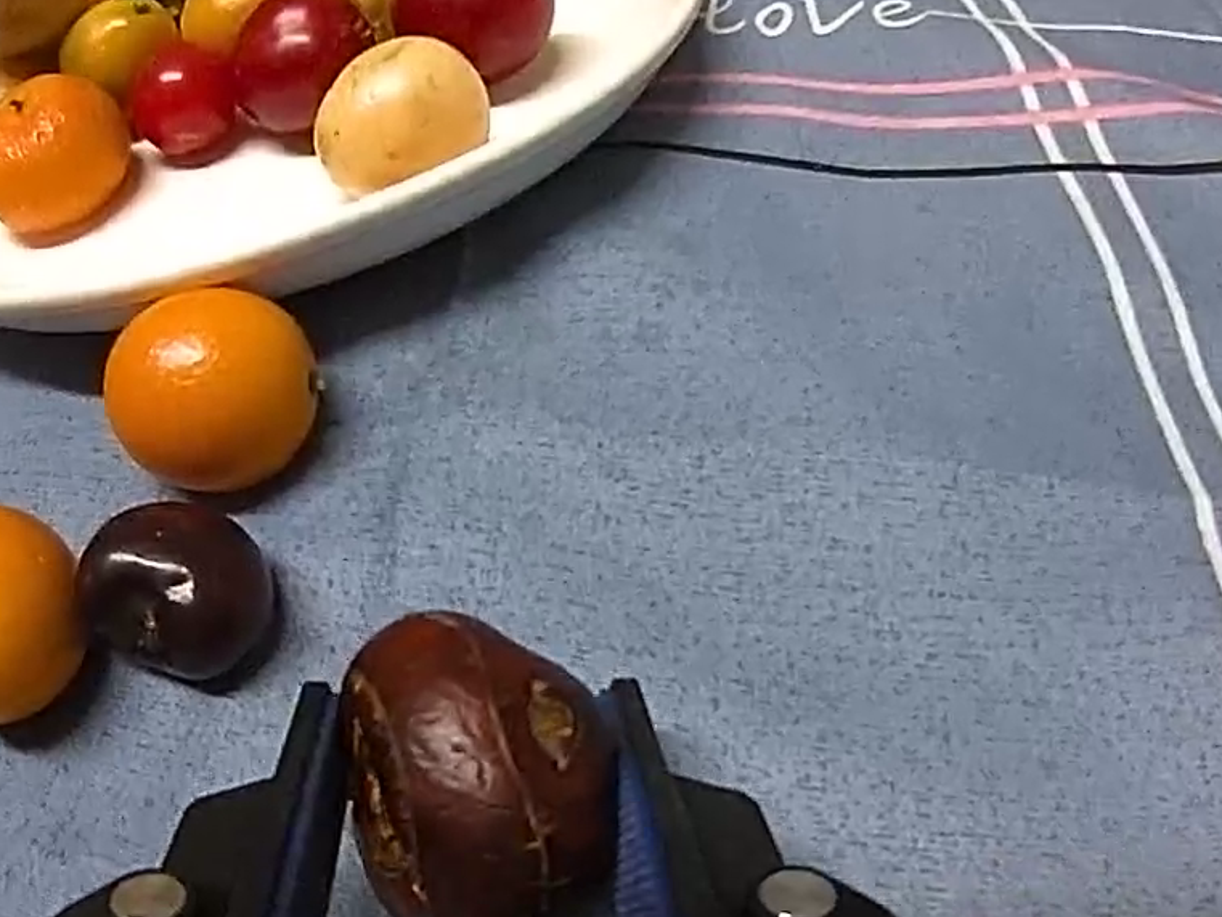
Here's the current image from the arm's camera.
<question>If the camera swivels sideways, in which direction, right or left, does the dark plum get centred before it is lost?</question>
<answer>Left.</answer>
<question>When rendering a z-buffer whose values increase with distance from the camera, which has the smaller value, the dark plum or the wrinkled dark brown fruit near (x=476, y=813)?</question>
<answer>The wrinkled dark brown fruit.</answer>
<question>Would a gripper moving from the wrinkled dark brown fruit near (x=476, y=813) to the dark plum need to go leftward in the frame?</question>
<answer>Yes.</answer>
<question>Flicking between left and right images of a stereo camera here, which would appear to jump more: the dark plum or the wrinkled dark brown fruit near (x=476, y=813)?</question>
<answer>The wrinkled dark brown fruit.</answer>
